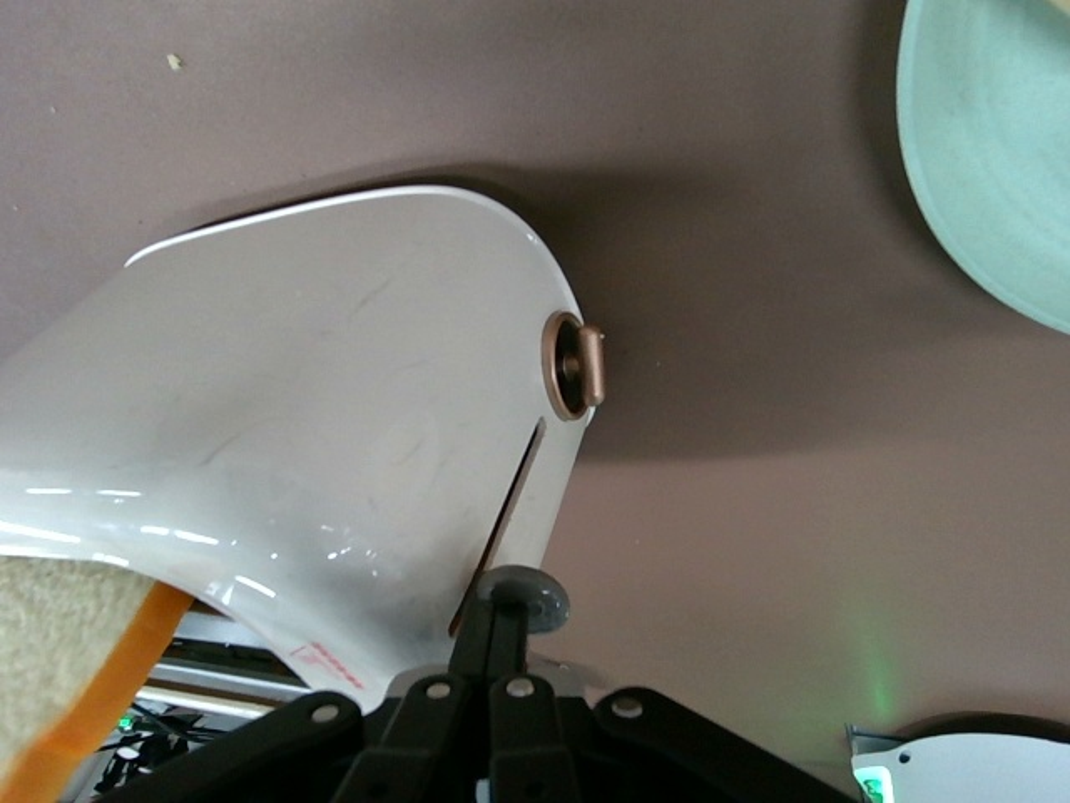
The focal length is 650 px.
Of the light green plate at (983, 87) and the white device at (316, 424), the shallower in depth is the white device.
